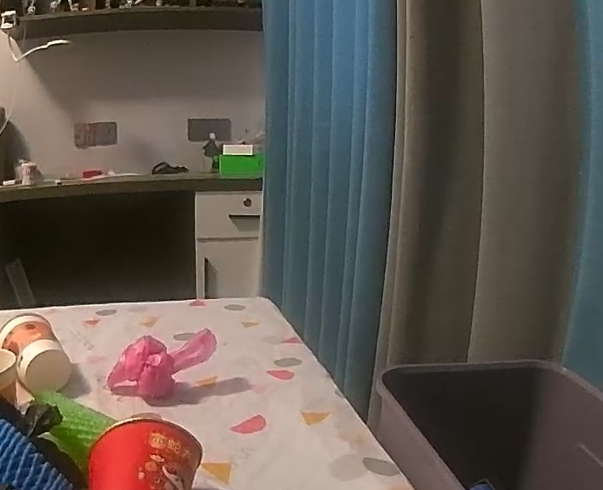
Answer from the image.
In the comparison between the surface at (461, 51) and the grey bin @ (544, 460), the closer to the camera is the grey bin @ (544, 460).
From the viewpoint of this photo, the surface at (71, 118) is 1952mm away.
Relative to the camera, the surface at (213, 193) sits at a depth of 1569mm.
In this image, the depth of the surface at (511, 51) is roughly 480mm.
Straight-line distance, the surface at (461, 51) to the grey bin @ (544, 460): 454mm.
